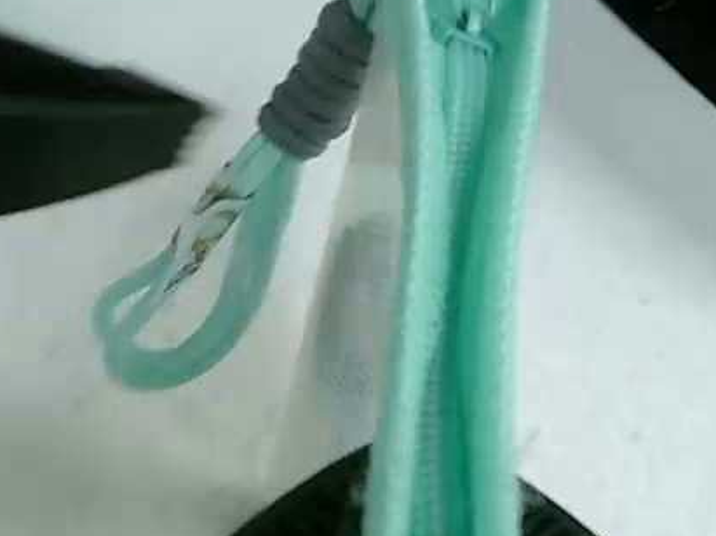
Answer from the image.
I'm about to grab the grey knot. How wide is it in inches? 0.5 in
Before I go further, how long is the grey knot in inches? 1.1 in
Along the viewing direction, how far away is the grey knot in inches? 5.9 in
